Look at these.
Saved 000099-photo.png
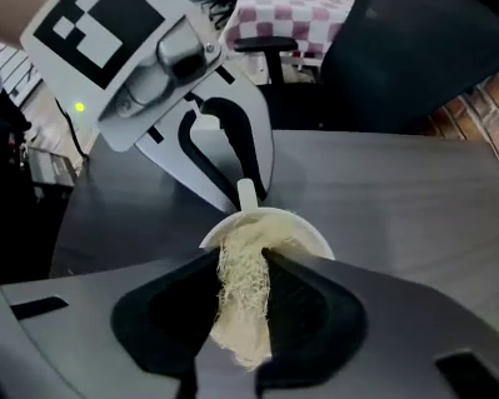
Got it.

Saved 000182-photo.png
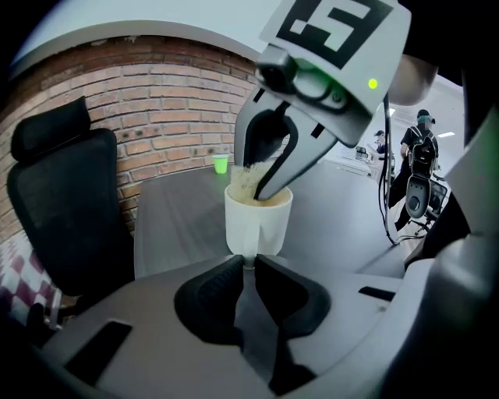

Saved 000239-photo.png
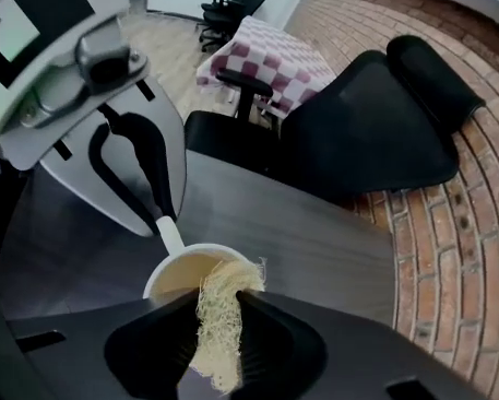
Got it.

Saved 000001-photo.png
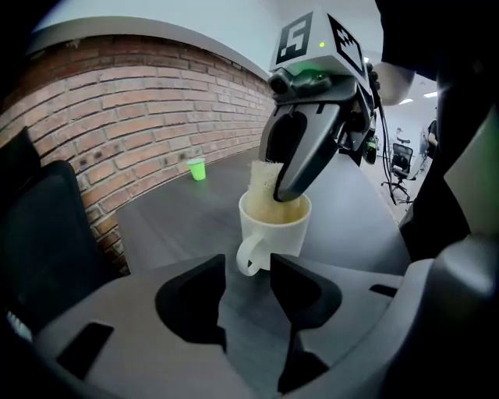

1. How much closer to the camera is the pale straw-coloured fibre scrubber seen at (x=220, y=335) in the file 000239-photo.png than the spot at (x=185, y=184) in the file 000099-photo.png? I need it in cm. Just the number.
6.5
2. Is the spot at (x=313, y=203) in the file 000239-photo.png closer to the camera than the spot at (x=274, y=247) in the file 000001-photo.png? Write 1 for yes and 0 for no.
0
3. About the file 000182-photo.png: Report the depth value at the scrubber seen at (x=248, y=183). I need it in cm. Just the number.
13.3
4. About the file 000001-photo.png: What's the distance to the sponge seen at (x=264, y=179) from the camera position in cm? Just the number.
11.7
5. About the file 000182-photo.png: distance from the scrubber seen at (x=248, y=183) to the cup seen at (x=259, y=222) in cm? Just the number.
4.5
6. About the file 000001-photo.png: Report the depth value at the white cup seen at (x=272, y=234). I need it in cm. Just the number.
10.9
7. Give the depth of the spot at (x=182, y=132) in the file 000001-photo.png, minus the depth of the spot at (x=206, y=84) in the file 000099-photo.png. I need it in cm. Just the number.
39.5
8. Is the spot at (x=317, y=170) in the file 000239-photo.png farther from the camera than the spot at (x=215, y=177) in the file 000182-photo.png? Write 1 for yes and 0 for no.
1
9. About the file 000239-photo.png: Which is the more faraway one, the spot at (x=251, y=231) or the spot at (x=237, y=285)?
spot at (x=251, y=231)
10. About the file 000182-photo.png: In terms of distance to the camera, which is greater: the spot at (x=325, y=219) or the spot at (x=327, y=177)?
spot at (x=327, y=177)
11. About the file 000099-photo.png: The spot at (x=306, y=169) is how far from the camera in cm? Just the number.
23.9
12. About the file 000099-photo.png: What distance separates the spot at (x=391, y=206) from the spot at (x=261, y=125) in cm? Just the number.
20.5
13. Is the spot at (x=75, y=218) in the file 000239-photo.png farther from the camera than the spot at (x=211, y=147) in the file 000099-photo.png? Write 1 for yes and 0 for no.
0
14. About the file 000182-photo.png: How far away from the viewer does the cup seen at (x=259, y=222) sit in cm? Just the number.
12.5
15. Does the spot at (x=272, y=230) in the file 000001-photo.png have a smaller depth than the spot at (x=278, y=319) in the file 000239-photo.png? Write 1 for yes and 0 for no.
0
